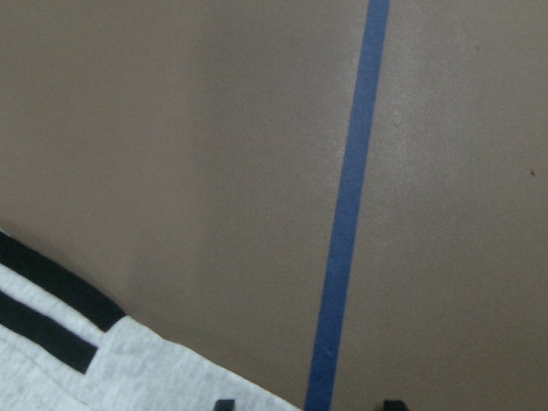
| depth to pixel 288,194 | 176mm |
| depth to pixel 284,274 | 167mm |
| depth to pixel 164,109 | 191mm |
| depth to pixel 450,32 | 190mm |
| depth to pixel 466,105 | 181mm |
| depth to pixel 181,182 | 181mm |
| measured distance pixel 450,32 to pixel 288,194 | 112mm |
